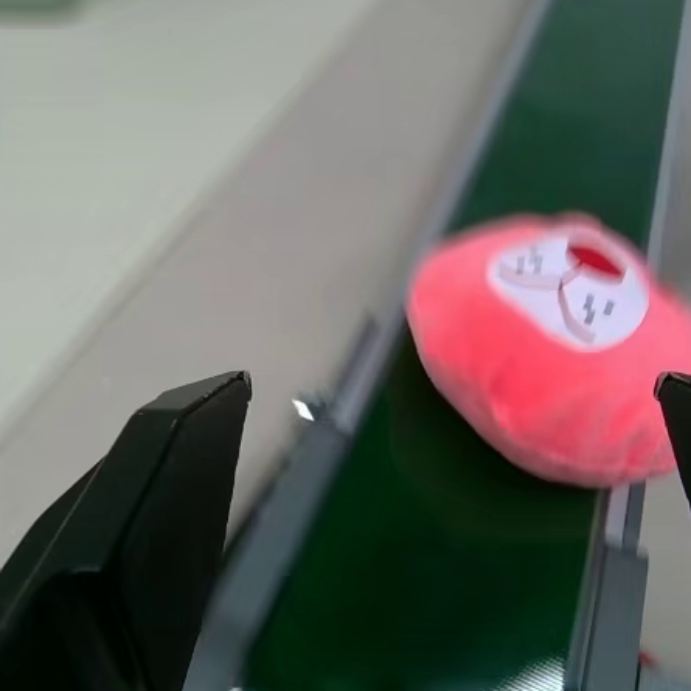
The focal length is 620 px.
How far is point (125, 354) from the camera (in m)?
0.264
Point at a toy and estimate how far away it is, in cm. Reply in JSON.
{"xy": [565, 345], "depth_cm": 16.0}
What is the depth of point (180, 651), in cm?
7.1
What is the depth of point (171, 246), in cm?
30.0
